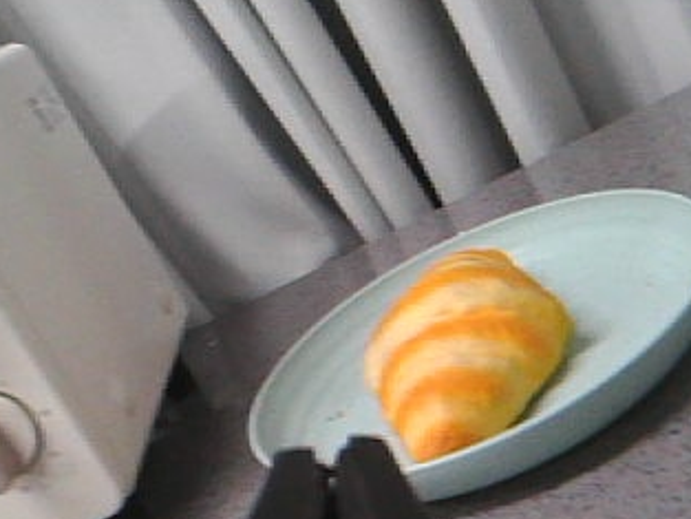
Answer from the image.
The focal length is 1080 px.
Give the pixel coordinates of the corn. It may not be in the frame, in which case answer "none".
none
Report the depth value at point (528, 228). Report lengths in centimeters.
approx. 51.2 cm
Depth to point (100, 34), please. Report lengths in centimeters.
approx. 66.3 cm
